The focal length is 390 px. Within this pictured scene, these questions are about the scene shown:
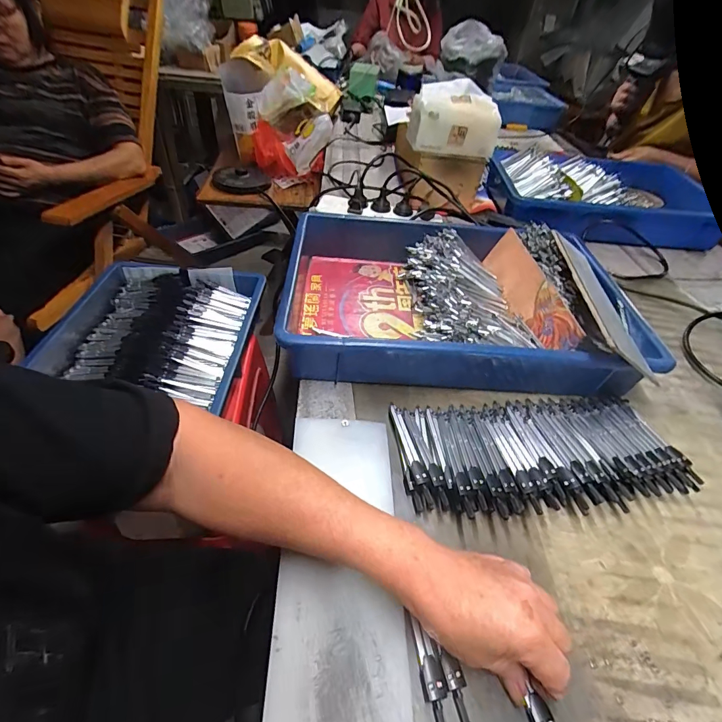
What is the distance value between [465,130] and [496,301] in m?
0.341

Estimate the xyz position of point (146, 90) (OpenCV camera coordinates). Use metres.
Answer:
(-0.677, -0.853, 1.225)

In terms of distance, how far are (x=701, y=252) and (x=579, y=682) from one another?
0.772 meters

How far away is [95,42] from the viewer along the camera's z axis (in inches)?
33.42

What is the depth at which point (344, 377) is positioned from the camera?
17.11 inches

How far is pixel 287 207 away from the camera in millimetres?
944

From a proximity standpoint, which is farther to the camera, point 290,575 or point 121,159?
point 121,159

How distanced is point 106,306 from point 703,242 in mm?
1070

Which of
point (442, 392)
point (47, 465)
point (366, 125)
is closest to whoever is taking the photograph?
point (47, 465)

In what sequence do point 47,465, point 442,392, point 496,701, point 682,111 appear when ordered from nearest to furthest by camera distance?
point 47,465 < point 496,701 < point 442,392 < point 682,111

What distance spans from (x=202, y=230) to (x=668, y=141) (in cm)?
162.5

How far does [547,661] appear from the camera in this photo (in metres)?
0.230

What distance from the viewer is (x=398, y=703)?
250 millimetres

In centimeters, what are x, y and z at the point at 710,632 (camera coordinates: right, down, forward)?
(27.2, 21.1, 30.2)

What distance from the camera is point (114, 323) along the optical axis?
0.653 meters

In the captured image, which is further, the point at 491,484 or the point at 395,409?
the point at 395,409

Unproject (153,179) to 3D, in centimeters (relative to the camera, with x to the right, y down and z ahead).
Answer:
(-59.3, -51.8, 111.1)

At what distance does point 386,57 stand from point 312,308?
1193 millimetres

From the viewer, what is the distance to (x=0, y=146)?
0.867m

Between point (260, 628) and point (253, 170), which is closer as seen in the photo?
point (260, 628)

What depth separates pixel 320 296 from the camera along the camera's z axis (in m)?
0.544

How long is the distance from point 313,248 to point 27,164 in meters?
0.745

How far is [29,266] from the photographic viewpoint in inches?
39.12
